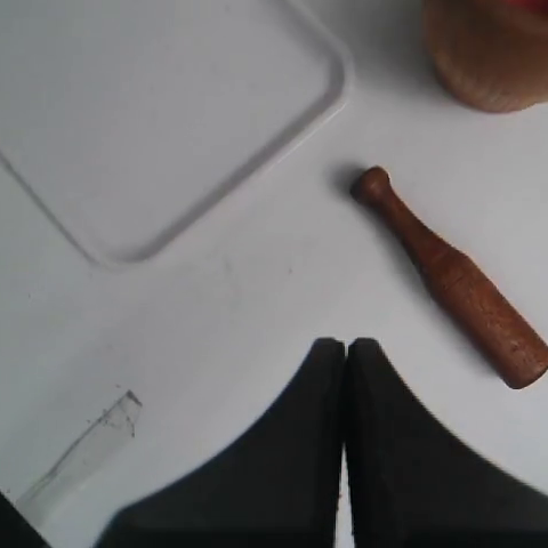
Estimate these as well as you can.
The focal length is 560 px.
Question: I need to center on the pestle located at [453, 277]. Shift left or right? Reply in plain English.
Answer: Aligning the TCP with the pestle located at [453, 277] requires a shift to the right.

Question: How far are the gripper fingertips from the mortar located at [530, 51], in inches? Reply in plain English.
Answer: The gap between the jaw tips and the mortar located at [530, 51] is about 7.2 in.

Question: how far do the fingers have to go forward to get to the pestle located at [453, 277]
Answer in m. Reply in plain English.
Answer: In the gripper's forward direction, the gap from the tips to the pestle located at [453, 277] measures 0.171 m.

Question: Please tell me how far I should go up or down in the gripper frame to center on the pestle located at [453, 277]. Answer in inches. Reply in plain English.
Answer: The gripper's vertical error to the pestle located at [453, 277], expressed in its own frame, is 1.7 in down.

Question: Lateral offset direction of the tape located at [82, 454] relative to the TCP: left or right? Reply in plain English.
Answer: Relative to the end effector, the tape located at [82, 454] falls on the left.

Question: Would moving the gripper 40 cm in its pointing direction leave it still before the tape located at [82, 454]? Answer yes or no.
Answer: No.

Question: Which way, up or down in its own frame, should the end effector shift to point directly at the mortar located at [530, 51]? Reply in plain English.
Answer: To aim directly at the mortar located at [530, 51], the end effector must shift, in its own frame, up.

